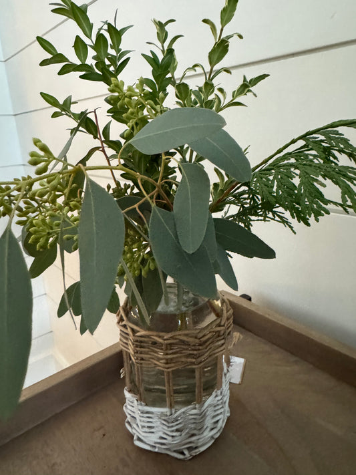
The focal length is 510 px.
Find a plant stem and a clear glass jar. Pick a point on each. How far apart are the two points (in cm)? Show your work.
Plant stem: pixel (103, 145), depth ~ 42.7 cm
Clear glass jar: pixel (177, 322), depth ~ 43.8 cm
Difference across the image ~ 16.3 cm
Depth difference = 43.8 - 42.7 = 1.1 cm
Distance = sqrt(difference across the image**2 + depth difference**2) = sqrt(16.3**2 + 1.1**2) = 16.3 cm
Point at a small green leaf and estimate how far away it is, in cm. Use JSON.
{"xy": [99, 251], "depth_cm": 29.8}
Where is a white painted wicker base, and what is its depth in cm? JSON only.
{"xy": [178, 423], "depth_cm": 43.5}
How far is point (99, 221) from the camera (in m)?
0.305
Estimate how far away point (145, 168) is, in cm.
40.7
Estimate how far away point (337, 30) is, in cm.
50.7
